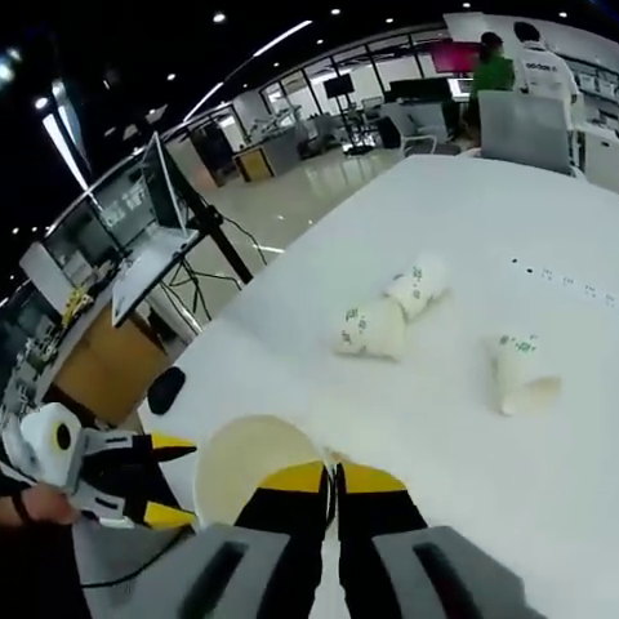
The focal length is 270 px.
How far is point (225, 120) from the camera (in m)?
4.175
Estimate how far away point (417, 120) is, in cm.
187.7
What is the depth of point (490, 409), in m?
0.249
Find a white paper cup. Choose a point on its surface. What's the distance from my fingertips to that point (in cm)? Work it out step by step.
Where the fingertips would meet: pixel (353, 438), depth ≈ 12.8 cm
White paper cup: pixel (373, 329), depth ≈ 30.8 cm
Forward = object depth - fingertip depth = 30.8 - 12.8 = 18.0 cm
Right of the fingertips ≈ 3.7 cm
Down from the fingertips ≈ -5.4 cm
Straight-line distance = √(forward² + right² + down²) = √(18.0² + 3.7² + (-5.4)²) = 19.2 cm
